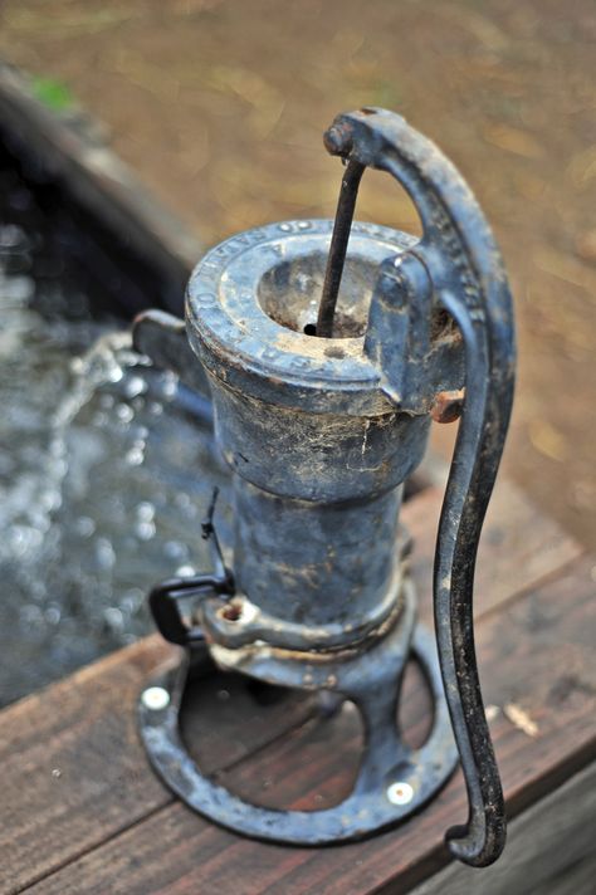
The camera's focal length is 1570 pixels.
Please estimate the real-world length of the pump base plate near x=376, y=776, taking its longest visible dimension.
[a] 0.179 m [b] 0.082 m
a
Please estimate the real-world length of the blue painted pump near x=336, y=479, taking its longest visible dimension.
[a] 0.378 m [b] 0.584 m [c] 0.158 m [d] 0.244 m
a
Pick the farther one: the blue painted pump near x=336, y=479 or the pump base plate near x=376, y=776.
[a] the pump base plate [b] the blue painted pump
a
